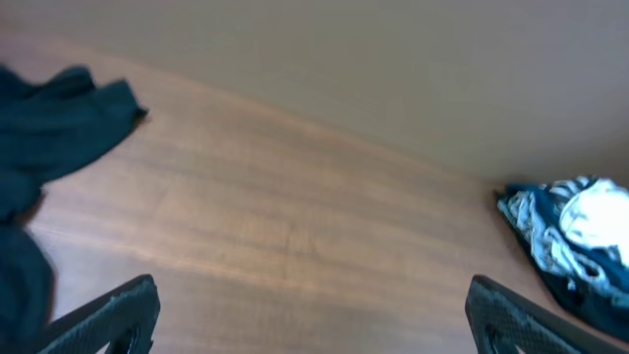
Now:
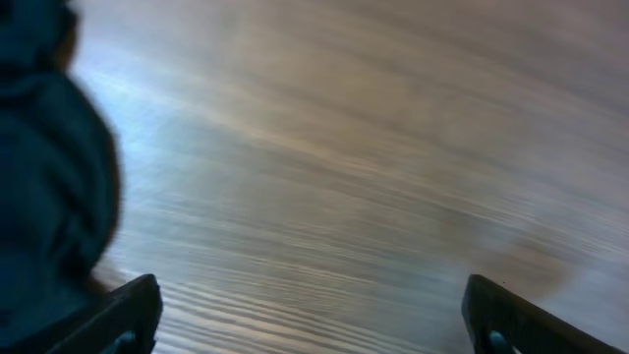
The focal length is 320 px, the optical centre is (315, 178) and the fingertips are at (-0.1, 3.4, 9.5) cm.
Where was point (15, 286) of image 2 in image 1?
out of view
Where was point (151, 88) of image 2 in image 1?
[96, 236]
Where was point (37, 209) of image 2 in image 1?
out of view
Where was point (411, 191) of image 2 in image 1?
[306, 293]
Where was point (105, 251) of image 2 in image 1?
out of view
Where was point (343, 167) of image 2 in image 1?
[252, 280]
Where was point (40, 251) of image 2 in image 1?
out of view
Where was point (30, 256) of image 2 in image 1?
out of view
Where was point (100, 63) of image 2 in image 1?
[56, 222]
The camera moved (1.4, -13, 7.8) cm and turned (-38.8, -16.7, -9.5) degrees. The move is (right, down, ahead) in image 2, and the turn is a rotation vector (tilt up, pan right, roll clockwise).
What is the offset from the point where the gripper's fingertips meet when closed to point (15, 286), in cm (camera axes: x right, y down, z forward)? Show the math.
In image 1: out of view, so can't triangulate
Depth: about 20.9 cm
Right of the camera: about -19.9 cm
Down from the camera: about 7.2 cm
Offset = (right, down, depth) - fingertips = (-19.9, 7.2, 20.9) - (-0.1, 3.4, 9.5) = (-19.8, 3.8, 11.4) cm
Between the fingers? no
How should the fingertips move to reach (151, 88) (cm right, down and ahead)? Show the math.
In image 1: (96, 236)
Lens distortion: small
Without the rotation = (96, 236) rotated by (38.8, 16.7, 9.5) degrees = (206, -20)
Disparity in y = -20 - 88 = -108 px
Pixels from centre = -20 - 178 = -198 px
Depth = (focal length * move down - pixels from centre * move ahead) / disparity = (320 * (-13) - (-198) * 7.8) / (-108) = (-4160 - (-1544.4)) / (-108) = -2615.6 / (-108) = 24.2 cm
Right of the camera = (x - centre x) * depth / focal length = (151 - 315) * 24.2 / 320 = -12.4 cm
Down from the camera = (y - centre y) * depth / focal length = (88 - 178) * 24.2 / 320 = -6.8 cm
Offset = (right, down, depth) - fingertips = (-12.4, -6.8, 24.2) - (-0.1, 3.4, 9.5) = (-12.3, -10.2, 14.7) cm
Between the fingers? no
